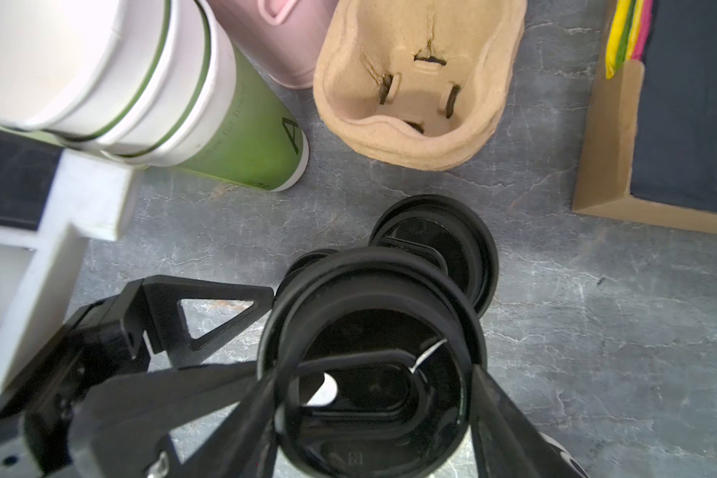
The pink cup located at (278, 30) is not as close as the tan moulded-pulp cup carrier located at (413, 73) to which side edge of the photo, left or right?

right

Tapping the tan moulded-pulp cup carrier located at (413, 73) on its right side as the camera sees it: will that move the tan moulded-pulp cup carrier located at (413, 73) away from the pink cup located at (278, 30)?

no

